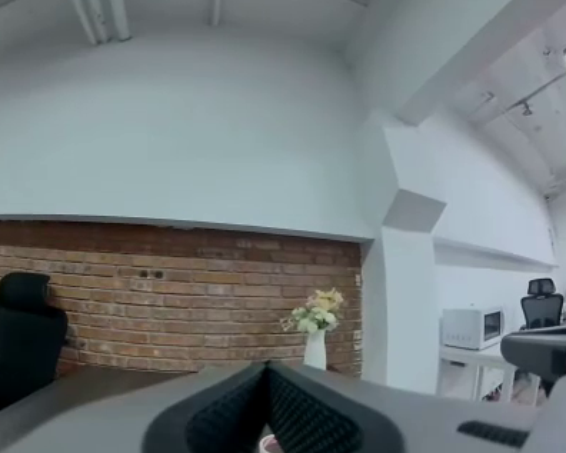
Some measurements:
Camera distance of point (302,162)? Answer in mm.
1126 millimetres
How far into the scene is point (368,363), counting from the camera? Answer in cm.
99.1 centimetres
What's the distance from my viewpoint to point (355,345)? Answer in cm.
105.3 centimetres
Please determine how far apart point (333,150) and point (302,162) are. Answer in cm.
24.0 centimetres
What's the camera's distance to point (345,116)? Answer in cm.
137.7 centimetres
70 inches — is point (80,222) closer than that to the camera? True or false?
true
